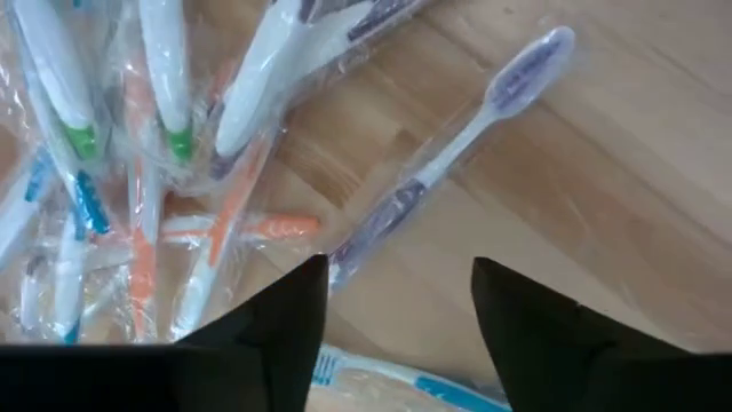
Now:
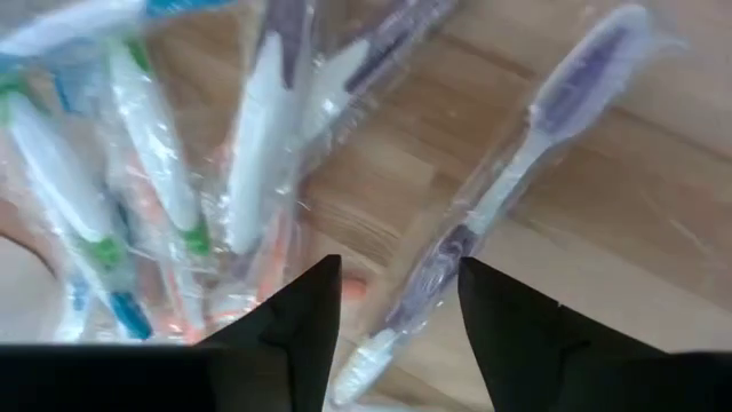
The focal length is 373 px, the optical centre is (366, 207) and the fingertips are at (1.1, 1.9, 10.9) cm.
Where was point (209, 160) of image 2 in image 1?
[210, 74]
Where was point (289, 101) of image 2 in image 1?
[300, 34]
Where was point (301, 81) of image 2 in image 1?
[313, 21]
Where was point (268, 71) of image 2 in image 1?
[289, 3]
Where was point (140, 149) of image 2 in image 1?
[149, 48]
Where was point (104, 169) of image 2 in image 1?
[97, 66]
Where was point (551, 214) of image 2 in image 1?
[484, 179]
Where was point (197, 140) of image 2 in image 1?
[200, 55]
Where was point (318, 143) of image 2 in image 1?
[311, 80]
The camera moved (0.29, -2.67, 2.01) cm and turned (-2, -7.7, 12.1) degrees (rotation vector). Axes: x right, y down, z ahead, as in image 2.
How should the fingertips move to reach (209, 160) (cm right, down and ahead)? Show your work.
Match in image 1: (210, 74)
Lens distortion: small
Without the rotation = (210, 74) rotated by (2, 7.7, -12.1) degrees = (240, 96)
Shift in y = 96 - 160 = -64 px
Pixels from centre = 96 - 207 = -111 px
Depth = (focal length × move down - pixels from centre × move ahead) / shift = (373 × (-2.67) - (-111) × 2.01) / (-64) = (-995.91 - (-223.11)) / (-64) = -772.8 / (-64) = 12.1 cm
Right of the camera = (x - centre x) × depth / focal length = (209 - 366) × 12.1 / 373 = -5.1 cm
Down from the camera = (y - centre y) × depth / focal length = (160 - 207) × 12.1 / 373 = -1.5 cm
From the fingertips = (right, down, depth) - fingertips = (-5.1, -1.5, 12.1) - (1.1, 1.9, 10.9) = (-6.2, -3.4, 1.2) cm
Between the fingers? no
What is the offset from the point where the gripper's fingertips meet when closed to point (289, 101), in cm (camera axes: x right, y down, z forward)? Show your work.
Match in image 1: (300, 34)
Lens distortion: small
Without the rotation = (300, 34) rotated by (2, 7.7, -12.1) degrees = (314, 34)
Shift in y = 34 - 101 = -67 px
Pixels from centre = 34 - 207 = -173 px
Depth = (focal length × move down - pixels from centre × move ahead) / shift = (373 × (-2.67) - (-173) × 2.01) / (-67) = (-995.91 - (-347.73)) / (-67) = -648.18 / (-67) = 9.7 cm
Right of the camera = (x - centre x) × depth / focal length = (289 - 366) × 9.7 / 373 = -2.0 cm
Down from the camera = (y - centre y) × depth / focal length = (101 - 207) × 9.7 / 373 = -2.8 cm
From the fingertips = (right, down, depth) - fingertips = (-2.0, -2.8, 9.7) - (1.1, 1.9, 10.9) = (-3.1, -4.7, -1.2) cm
Between the fingers? no
